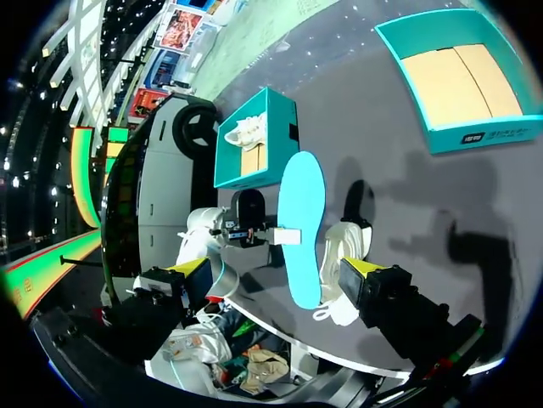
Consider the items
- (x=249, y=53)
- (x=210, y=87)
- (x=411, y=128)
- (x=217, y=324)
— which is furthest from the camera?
(x=210, y=87)

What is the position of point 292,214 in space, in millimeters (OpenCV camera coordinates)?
(26, 30, 281)

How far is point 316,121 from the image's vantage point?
54.0cm

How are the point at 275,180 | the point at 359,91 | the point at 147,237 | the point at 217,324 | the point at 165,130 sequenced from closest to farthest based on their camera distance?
the point at 359,91
the point at 275,180
the point at 217,324
the point at 147,237
the point at 165,130

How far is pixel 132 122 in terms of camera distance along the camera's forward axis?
4.601 m

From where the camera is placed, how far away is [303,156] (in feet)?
0.901

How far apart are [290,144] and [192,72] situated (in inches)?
275.59

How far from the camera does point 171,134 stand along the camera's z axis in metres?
2.336

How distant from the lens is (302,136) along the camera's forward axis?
1.910 ft

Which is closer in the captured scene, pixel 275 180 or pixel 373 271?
pixel 373 271

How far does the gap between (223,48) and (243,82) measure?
2.577m

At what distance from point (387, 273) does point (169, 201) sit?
2.720 metres

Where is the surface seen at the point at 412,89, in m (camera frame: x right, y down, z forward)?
(0.241, -0.186, 0.205)

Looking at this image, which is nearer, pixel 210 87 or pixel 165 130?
pixel 165 130

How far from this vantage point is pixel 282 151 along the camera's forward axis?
532mm

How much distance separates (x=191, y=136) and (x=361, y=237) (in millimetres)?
2897

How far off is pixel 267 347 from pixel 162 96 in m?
7.973

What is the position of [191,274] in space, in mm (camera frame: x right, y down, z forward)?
(-41, 39, 75)

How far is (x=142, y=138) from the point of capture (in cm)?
205.2

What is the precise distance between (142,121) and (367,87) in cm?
297.0

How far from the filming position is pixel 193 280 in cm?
7.6

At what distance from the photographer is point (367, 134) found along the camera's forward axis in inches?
16.13

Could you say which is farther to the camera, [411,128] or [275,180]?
[275,180]
